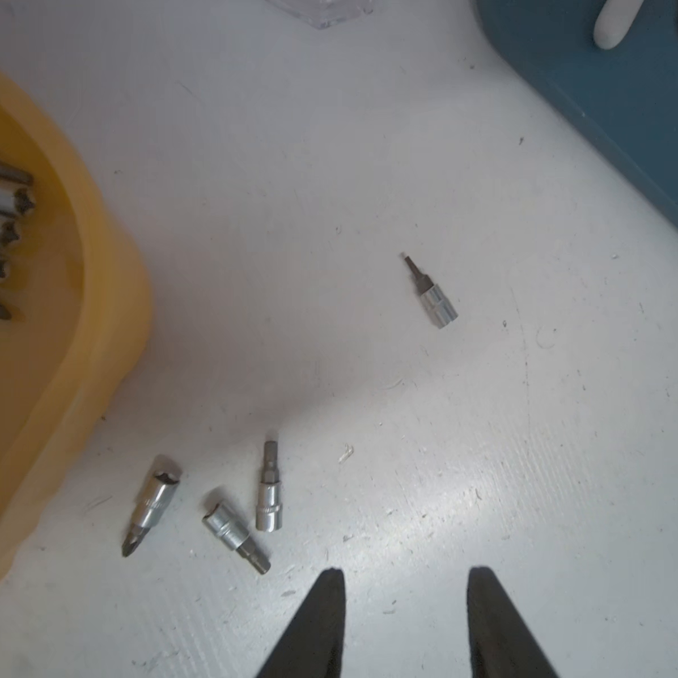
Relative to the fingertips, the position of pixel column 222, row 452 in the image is higher.
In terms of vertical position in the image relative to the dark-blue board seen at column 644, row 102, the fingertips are further down.
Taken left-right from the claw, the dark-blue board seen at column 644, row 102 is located 15.1 cm to the right.
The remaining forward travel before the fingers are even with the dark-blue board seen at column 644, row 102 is 18.5 cm.
